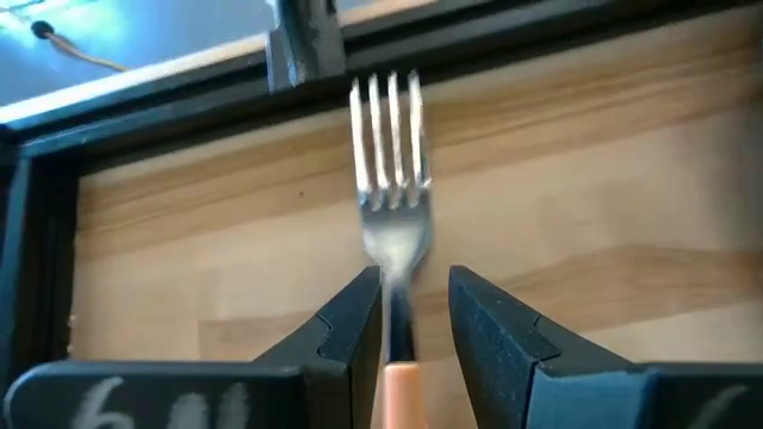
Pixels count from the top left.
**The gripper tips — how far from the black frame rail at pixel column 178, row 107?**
109 mm.

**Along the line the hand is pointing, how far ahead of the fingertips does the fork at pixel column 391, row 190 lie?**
30 mm.

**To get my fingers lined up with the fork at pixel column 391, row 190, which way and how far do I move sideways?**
8 mm left.

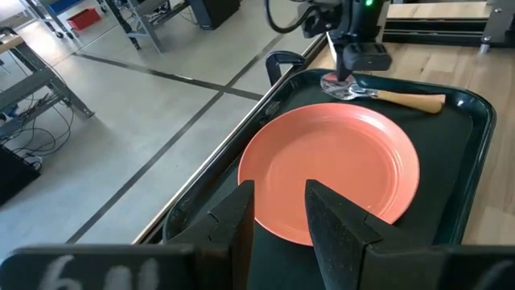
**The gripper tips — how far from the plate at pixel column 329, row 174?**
307 mm.

